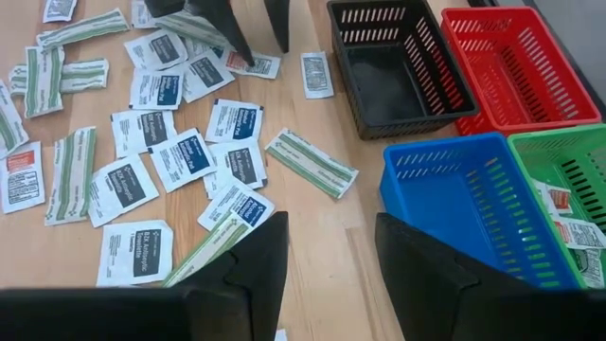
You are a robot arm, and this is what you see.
Is the blue bin @ [455, 189] to the right of the printed white packet @ [123, 188] or to the left of it, in the image?
right
With the blue bin @ [455, 189] as the reference, is the small white packet @ [135, 263] to its left or right in the image?
left
in the picture, is the small white packet @ [135, 263] down or up relative to the printed white packet @ [123, 188]?
down
For moving the small white packet @ [135, 263] to the blue bin @ [455, 189], state the direction in the image: up or down.
up
